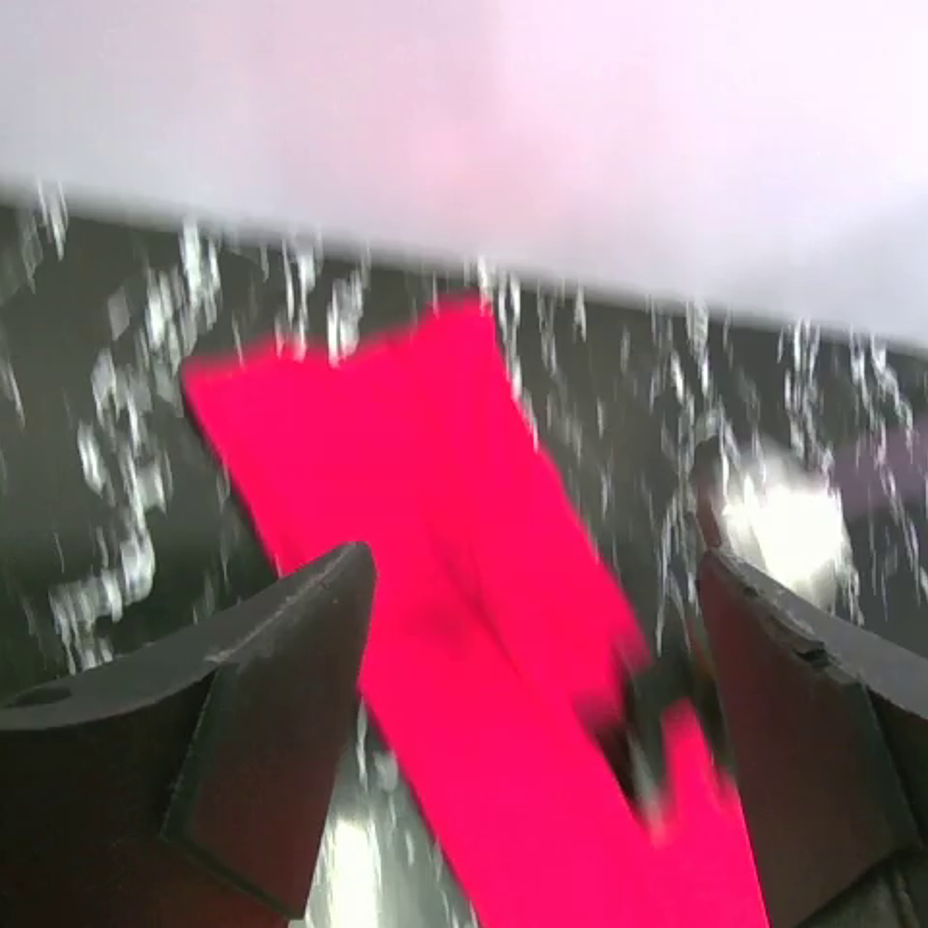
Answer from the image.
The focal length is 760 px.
The side offset from the fingertips to the red cloth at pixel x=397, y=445 works out to 10.8 cm to the left.
The red cloth lies at roughly 55.2 cm from the camera.
